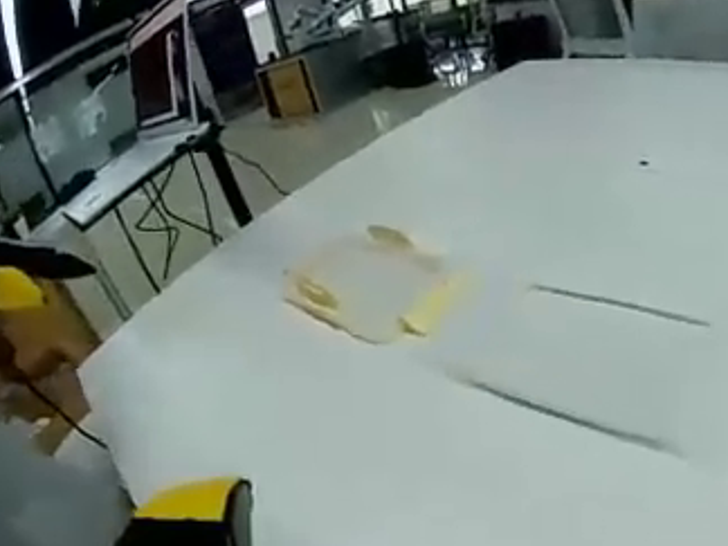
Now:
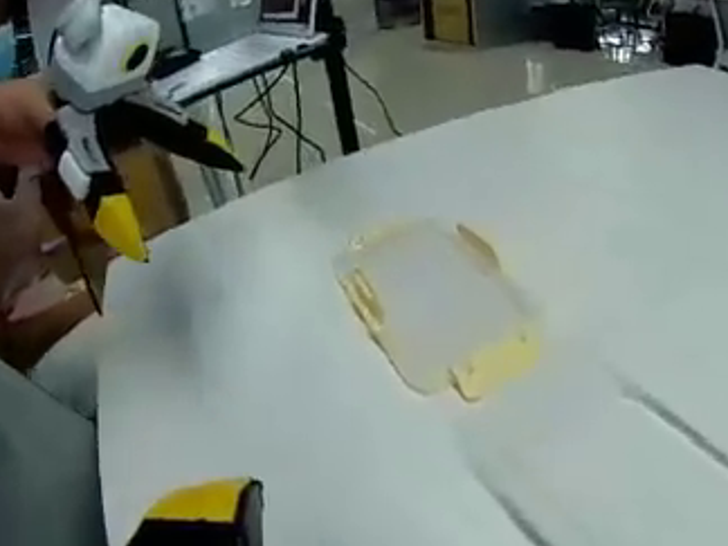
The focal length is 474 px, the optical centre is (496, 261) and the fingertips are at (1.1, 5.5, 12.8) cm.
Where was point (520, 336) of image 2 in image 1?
[442, 283]
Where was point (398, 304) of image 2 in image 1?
[342, 296]
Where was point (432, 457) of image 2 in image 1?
[408, 377]
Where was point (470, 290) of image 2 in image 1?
[392, 269]
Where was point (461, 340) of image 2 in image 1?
[402, 298]
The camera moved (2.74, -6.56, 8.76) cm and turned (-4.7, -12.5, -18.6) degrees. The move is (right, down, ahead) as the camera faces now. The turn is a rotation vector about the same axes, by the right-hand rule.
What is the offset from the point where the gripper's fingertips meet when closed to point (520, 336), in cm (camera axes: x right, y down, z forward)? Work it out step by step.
In image 1: (442, 283)
Lens distortion: small
Without the rotation = (442, 283) rotated by (4.7, 12.5, 18.6) degrees = (546, 243)
Parallax in y = 243 - 336 = -93 px
Pixels from centre = 243 - 261 = -18 px
Depth = (focal length * move down - pixels from centre * move ahead) / parallax = (474 * (-6.56) - (-18) * 8.76) / (-93) = (-3109.44 - (-157.68)) / (-93) = -2951.76 / (-93) = 31.7 cm
Right of the camera = (x - centre x) * depth / focal length = (520 - 496) * 31.7 / 474 = 1.6 cm
Down from the camera = (y - centre y) * depth / focal length = (336 - 261) * 31.7 / 474 = 5.0 cm
Offset = (right, down, depth) - fingertips = (1.6, 5.0, 31.7) - (1.1, 5.5, 12.8) = (0.5, -0.5, 18.9) cm
Between the fingers? no
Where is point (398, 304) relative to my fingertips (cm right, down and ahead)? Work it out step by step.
In image 1: (342, 296)
Lens distortion: small
Without the rotation = (342, 296) rotated by (4.7, 12.5, 18.6) degrees = (452, 224)
Parallax in y = 224 - 304 = -80 px
Pixels from centre = 224 - 261 = -37 px
Depth = (focal length * move down - pixels from centre * move ahead) / parallax = (474 * (-6.56) - (-37) * 8.76) / (-80) = (-3109.44 - (-324.12)) / (-80) = -2785.32 / (-80) = 34.8 cm
Right of the camera = (x - centre x) * depth / focal length = (398 - 496) * 34.8 / 474 = -7.2 cm
Down from the camera = (y - centre y) * depth / focal length = (304 - 261) * 34.8 / 474 = 3.2 cm
Offset = (right, down, depth) - fingertips = (-7.2, 3.2, 34.8) - (1.1, 5.5, 12.8) = (-8.3, -2.3, 22.0) cm
Between the fingers? no
